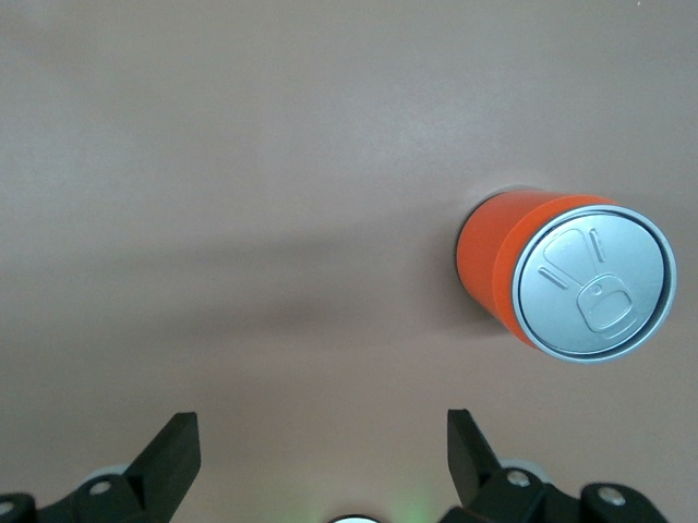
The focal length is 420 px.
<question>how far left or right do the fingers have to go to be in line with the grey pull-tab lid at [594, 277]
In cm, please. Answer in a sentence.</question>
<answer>Laterally, the grey pull-tab lid at [594, 277] lies away from the gripper tips by 25.8 cm to the right.</answer>
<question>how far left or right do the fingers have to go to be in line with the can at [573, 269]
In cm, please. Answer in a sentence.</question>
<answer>Laterally, the can at [573, 269] lies away from the gripper tips by 23.5 cm to the right.</answer>
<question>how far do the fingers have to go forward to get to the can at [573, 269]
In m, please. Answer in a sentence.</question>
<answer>The remaining forward travel before the fingers are even with the can at [573, 269] is 0.260 m.</answer>
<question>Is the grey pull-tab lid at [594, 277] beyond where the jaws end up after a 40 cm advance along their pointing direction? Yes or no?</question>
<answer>No.</answer>
